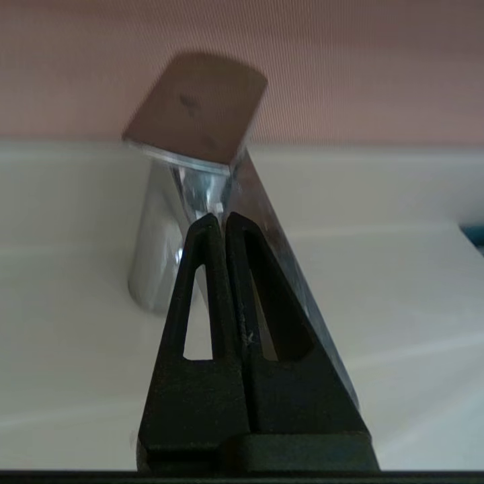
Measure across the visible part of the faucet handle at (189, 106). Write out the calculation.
Physical size ≈ 4.0 cm
Opposite edges: (149, 92), (249, 128)
Size in pixels = √((249 − 149)² + (128 − 92)²) = 106 px
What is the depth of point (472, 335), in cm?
32.6
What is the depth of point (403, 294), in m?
0.347
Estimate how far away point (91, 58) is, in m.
0.241
